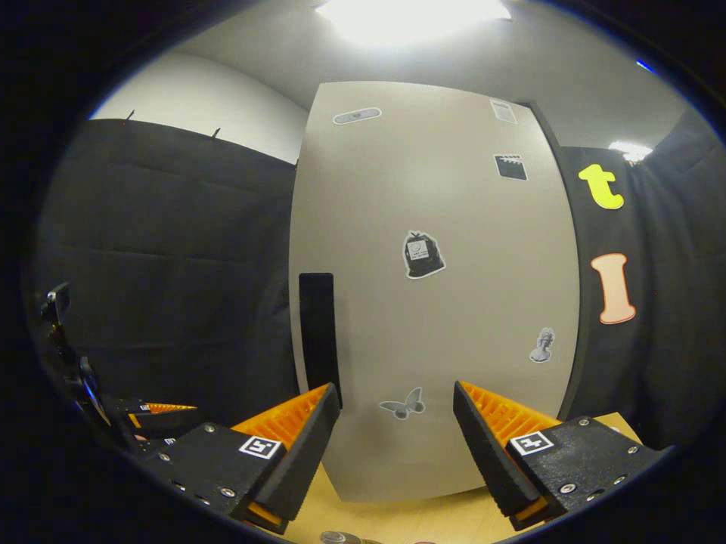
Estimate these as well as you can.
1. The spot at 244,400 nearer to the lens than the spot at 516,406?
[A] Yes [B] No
B
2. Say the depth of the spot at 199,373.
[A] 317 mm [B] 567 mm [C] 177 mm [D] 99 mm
B
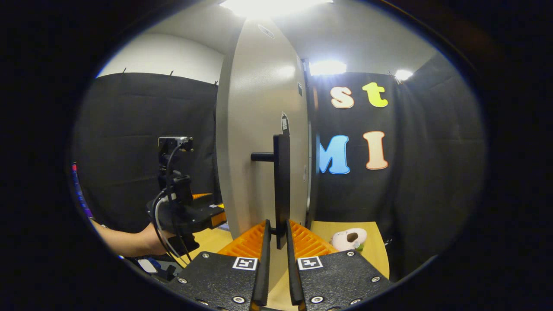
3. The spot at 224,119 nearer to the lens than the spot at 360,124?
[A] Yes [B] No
A
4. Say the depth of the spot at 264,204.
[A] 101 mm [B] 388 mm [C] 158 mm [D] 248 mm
C
